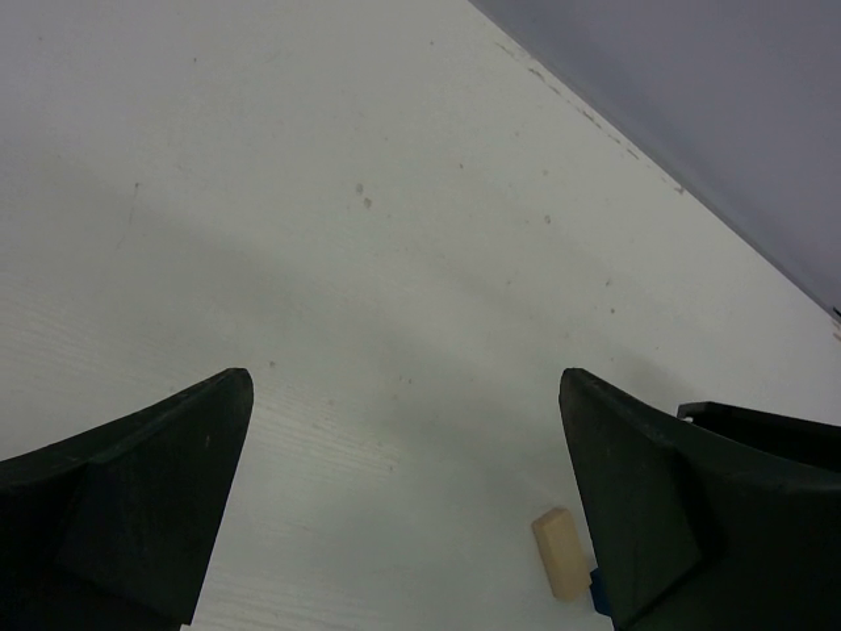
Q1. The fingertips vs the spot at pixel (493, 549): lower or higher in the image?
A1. Higher

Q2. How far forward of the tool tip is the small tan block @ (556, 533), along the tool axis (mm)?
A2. 54 millimetres

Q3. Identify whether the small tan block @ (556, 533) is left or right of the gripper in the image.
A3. Right

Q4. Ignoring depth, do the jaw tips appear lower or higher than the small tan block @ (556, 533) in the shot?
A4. Higher

